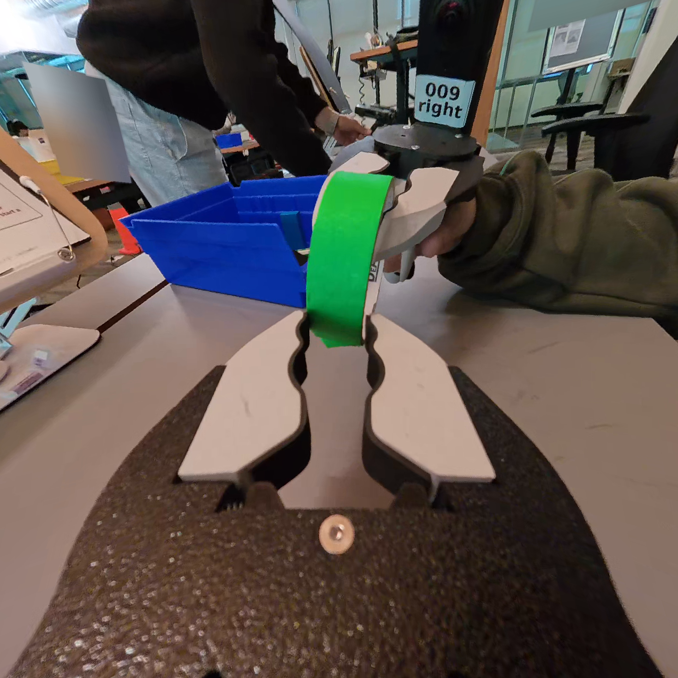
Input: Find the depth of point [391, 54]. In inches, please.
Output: 84.0
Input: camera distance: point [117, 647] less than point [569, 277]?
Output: yes
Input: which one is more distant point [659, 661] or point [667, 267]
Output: point [667, 267]
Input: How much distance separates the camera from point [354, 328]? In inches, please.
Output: 5.0
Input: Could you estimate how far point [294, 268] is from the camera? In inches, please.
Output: 11.6
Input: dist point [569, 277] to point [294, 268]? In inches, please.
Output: 10.1
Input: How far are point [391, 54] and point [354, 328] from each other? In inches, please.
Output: 116.2
